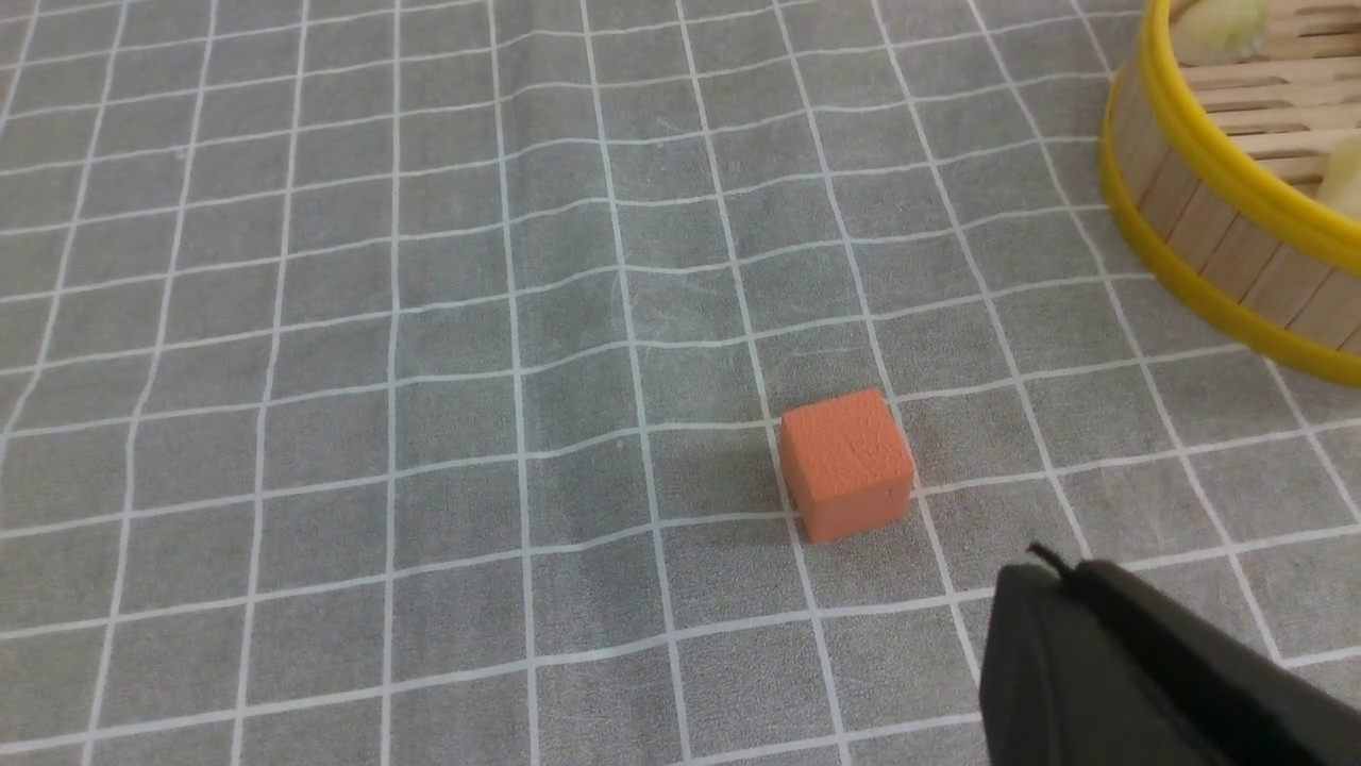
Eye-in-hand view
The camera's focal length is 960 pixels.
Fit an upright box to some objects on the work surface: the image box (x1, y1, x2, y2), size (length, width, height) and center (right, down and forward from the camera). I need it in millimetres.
- orange cube: [779, 389, 914, 543], [39, 38, 33], [55, 31, 329] mm

